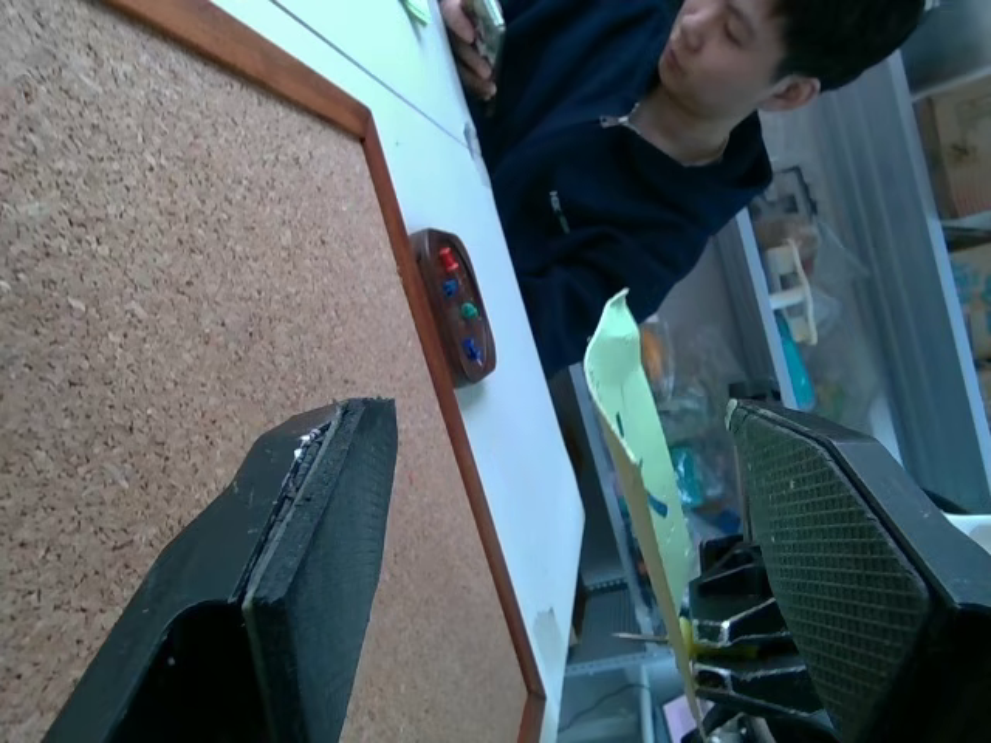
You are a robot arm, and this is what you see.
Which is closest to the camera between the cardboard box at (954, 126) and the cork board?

cork board

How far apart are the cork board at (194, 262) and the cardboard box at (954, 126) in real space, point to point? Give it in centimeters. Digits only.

128.2

